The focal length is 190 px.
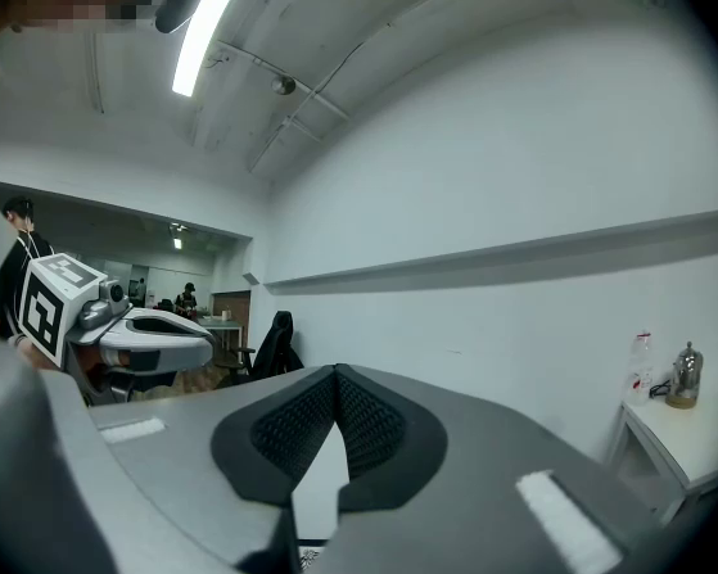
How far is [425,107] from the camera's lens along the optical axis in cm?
101.5

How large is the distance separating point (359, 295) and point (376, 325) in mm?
282

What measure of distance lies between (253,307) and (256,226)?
1.283m

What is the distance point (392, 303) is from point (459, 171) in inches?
35.29

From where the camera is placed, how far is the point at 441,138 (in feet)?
3.124

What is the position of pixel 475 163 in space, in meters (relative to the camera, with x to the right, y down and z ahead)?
(0.626, -0.626, 0.828)

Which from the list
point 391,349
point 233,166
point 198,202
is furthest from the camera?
point 233,166

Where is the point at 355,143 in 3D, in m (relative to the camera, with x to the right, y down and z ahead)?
(-0.010, -1.298, 1.486)

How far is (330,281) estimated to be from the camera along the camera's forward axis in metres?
1.781

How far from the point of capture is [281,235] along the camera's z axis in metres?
2.299

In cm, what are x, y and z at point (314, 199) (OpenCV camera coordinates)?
(-45.7, -90.7, 184.5)

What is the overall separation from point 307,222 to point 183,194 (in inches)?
76.61

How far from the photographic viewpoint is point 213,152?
2.077 m

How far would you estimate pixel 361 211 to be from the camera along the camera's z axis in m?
1.362

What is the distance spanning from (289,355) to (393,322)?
1170 millimetres

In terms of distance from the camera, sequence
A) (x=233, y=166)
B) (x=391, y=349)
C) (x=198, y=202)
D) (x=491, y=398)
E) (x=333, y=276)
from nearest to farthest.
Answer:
1. (x=491, y=398)
2. (x=391, y=349)
3. (x=333, y=276)
4. (x=198, y=202)
5. (x=233, y=166)

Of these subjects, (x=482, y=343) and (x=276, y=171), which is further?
(x=276, y=171)

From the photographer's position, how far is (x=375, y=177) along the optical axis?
1.290 meters

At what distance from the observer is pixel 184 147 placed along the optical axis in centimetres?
172.6

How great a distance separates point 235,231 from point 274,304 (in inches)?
48.67

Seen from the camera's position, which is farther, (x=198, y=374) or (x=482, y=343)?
(x=198, y=374)

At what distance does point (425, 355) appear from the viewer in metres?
1.111

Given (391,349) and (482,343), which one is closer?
(482,343)
